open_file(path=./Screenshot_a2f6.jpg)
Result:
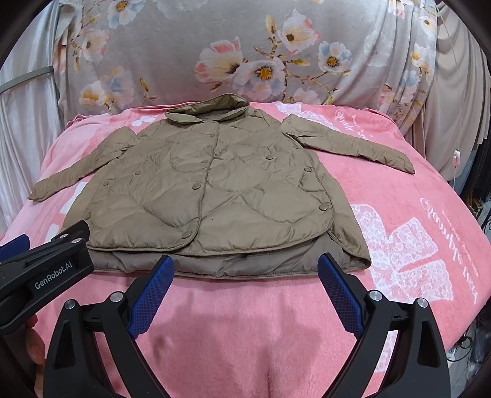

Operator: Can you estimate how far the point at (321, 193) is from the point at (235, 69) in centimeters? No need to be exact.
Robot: Approx. 59 centimeters.
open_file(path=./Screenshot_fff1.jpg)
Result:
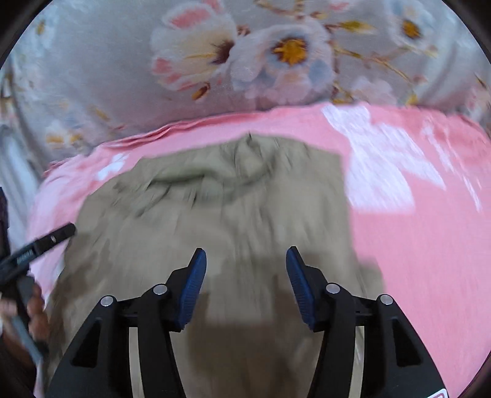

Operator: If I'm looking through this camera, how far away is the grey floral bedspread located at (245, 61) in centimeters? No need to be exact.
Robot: Approx. 27 centimeters.
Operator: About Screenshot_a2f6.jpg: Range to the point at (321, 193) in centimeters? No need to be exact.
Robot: Approx. 28 centimeters.
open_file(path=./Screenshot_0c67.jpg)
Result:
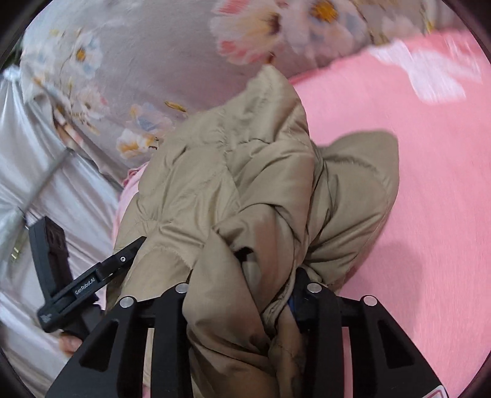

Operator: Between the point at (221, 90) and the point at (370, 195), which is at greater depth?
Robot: The point at (221, 90).
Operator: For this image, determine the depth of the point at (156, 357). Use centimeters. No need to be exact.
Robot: Approx. 4 centimeters.
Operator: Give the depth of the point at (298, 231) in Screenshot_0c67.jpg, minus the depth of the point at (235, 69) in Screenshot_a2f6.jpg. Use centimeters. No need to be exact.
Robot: -48 centimeters.
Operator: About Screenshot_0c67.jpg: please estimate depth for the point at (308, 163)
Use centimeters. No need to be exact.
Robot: Approx. 10 centimeters.
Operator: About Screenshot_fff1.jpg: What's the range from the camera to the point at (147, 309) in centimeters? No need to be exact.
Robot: Approx. 6 centimeters.
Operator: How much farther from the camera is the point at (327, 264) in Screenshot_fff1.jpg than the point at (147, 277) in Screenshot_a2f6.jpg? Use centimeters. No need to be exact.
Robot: 6 centimeters.
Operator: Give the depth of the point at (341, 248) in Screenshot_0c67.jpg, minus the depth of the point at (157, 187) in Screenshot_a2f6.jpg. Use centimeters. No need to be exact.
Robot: -18 centimeters.
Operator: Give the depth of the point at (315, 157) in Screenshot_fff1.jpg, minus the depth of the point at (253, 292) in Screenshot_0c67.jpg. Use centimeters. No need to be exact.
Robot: 16 centimeters.
